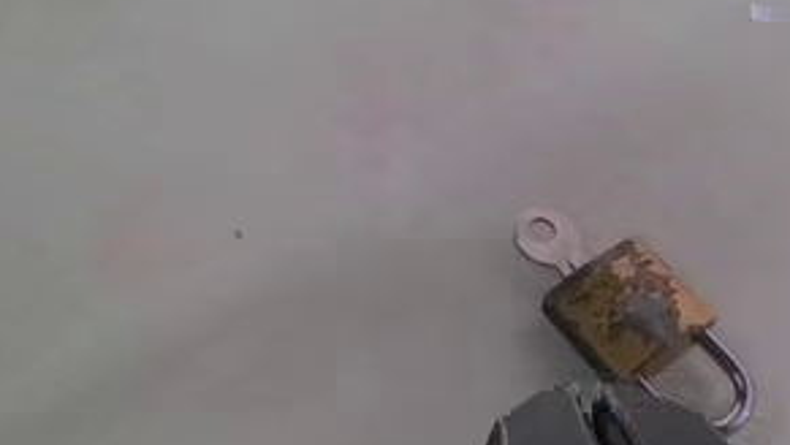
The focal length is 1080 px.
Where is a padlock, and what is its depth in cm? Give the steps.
Position in the image: (623, 307)
Opposite edges: (589, 364), (676, 277)
Apparent size = √((676 − 589)² + (364 − 277)²) = 123 px
Real size ≈ 2.4 cm
Distance from the camera = focal length × real size / apparent size = 1080 × 2.4 / 123 = 21.1 cm
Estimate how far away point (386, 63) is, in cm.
22.8
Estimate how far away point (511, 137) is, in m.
0.222
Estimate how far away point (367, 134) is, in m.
0.220
